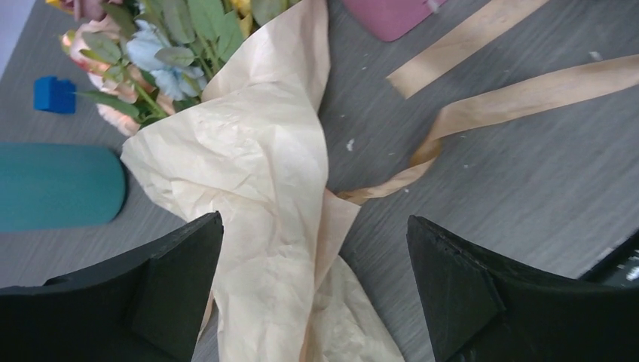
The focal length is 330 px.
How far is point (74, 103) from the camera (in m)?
0.436
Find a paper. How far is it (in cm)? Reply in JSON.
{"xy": [229, 157], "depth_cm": 19.2}
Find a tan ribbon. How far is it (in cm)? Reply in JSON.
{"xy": [498, 16], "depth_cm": 24.5}
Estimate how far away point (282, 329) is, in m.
0.185
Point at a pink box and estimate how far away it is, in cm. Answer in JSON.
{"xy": [389, 16], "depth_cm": 24.9}
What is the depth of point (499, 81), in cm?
24.5
